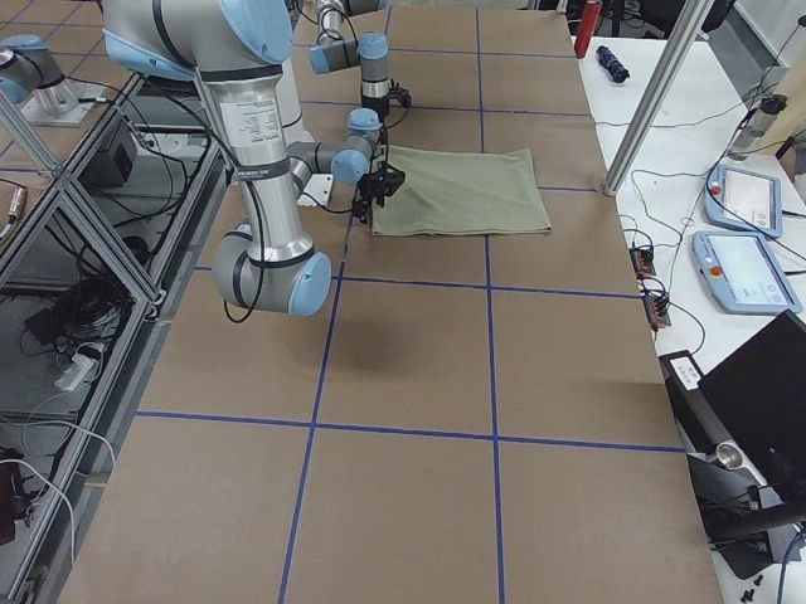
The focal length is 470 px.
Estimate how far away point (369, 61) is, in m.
1.240
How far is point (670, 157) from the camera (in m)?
1.706
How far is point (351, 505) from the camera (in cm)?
92.6
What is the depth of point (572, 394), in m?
1.062
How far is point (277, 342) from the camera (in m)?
1.134
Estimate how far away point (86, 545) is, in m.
0.886
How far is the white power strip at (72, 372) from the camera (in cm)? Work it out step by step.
Edge pixels: (58, 388), (86, 357)
Actual size ≈ 16.8 cm
Size in pixels = √((86 − 58)² + (388 − 357)²) = 42 px
Distance from the camera = focal length × actual size ÷ size in pixels = 470 × 16.8 ÷ 42 = 188.0 cm
